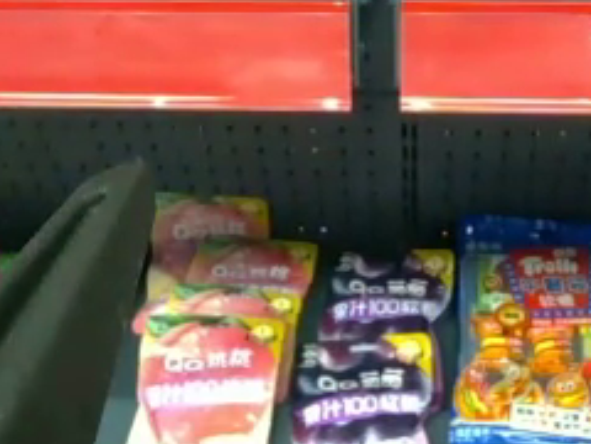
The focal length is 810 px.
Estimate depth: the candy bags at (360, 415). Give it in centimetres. Depth: 60.4 cm.
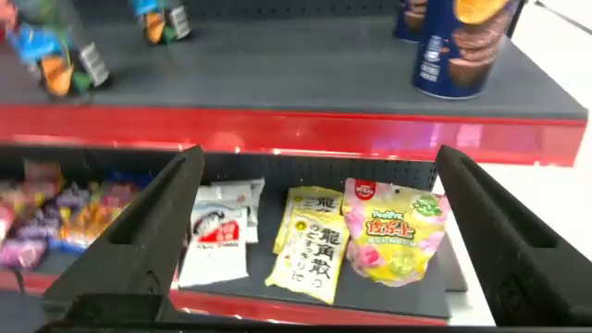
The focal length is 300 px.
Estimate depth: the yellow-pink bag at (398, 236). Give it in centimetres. Depth: 52.3 cm.
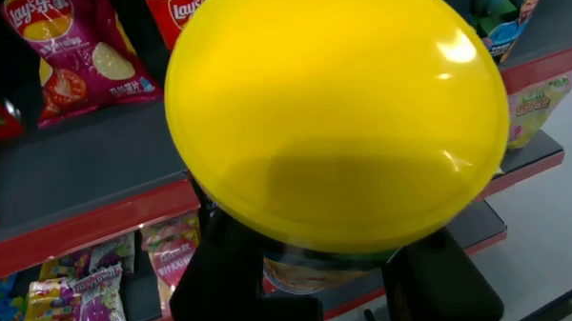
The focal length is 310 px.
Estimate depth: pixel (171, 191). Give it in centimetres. Depth: 34.5 cm.
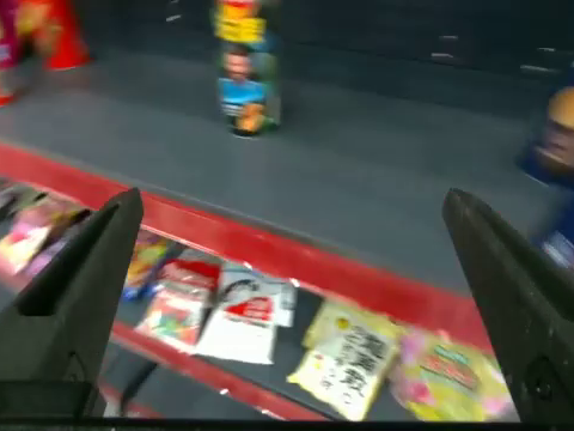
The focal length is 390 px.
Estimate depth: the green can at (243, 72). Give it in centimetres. Depth: 40.3 cm.
